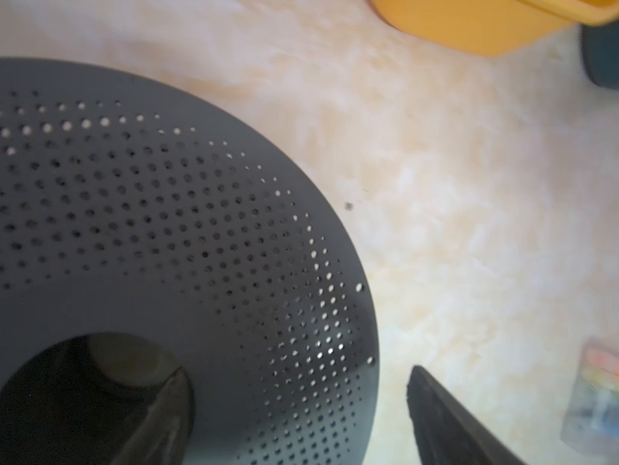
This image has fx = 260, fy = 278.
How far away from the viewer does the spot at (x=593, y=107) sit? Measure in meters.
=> 0.257m
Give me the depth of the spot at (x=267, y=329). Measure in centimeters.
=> 8.9cm
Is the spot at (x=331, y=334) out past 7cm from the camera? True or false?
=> true
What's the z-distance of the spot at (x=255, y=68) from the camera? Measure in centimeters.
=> 14.8cm
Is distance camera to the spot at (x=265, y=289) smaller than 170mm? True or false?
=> true
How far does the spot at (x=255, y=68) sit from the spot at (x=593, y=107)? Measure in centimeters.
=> 31.7cm
